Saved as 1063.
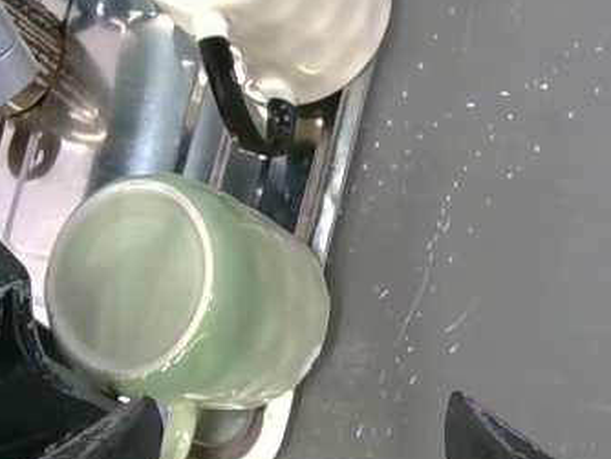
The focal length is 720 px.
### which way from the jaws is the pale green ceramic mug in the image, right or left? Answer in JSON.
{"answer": "left"}

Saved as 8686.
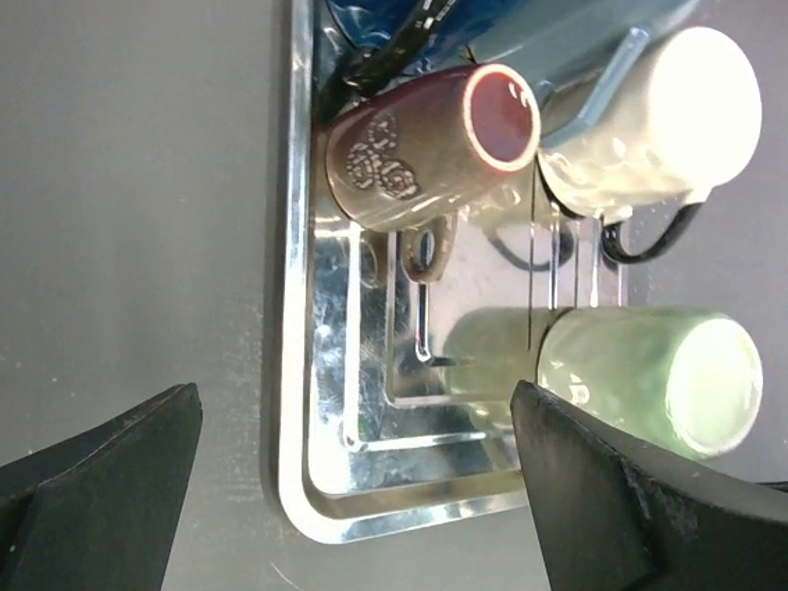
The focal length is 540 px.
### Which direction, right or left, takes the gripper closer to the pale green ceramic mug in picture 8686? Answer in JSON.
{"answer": "right"}

